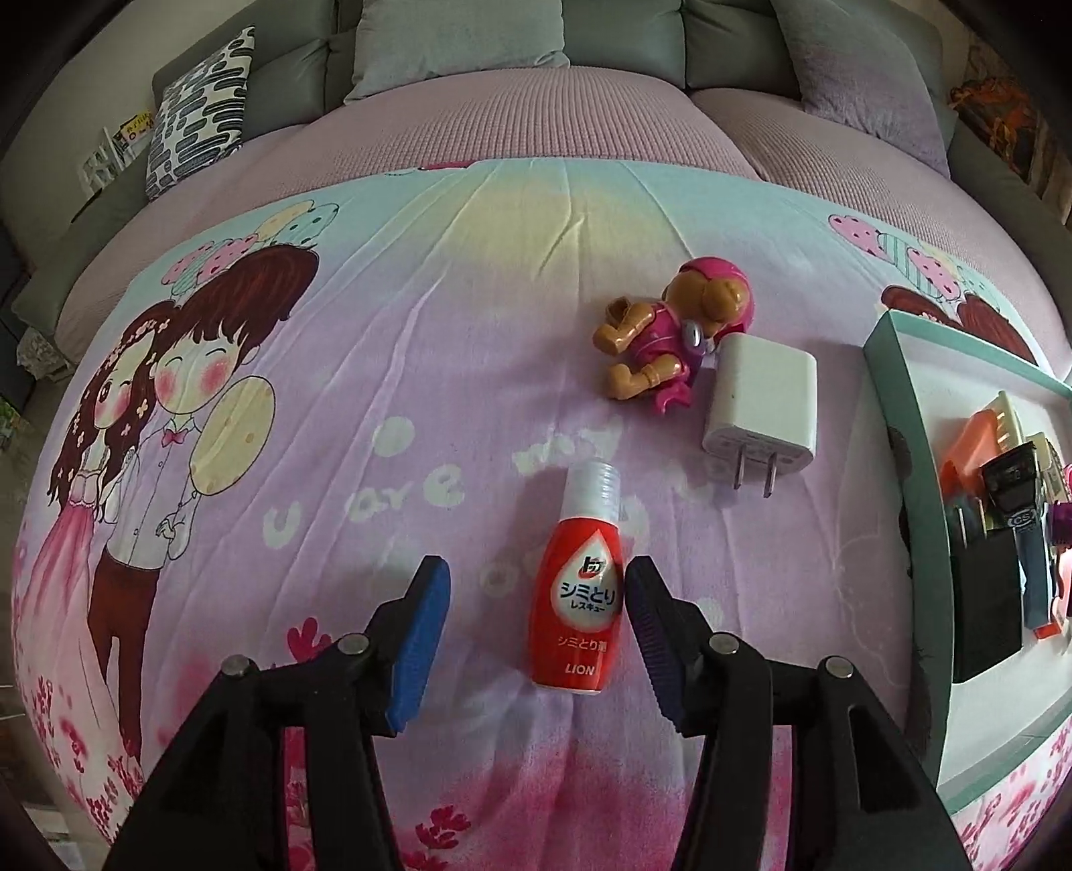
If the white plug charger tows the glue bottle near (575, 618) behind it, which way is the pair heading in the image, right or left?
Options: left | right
right
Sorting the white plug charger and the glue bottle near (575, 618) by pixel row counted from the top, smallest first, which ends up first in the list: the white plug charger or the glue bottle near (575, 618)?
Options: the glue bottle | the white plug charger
the white plug charger
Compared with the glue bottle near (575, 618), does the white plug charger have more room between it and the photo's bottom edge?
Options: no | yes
yes
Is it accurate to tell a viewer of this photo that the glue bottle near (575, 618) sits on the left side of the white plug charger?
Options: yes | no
yes
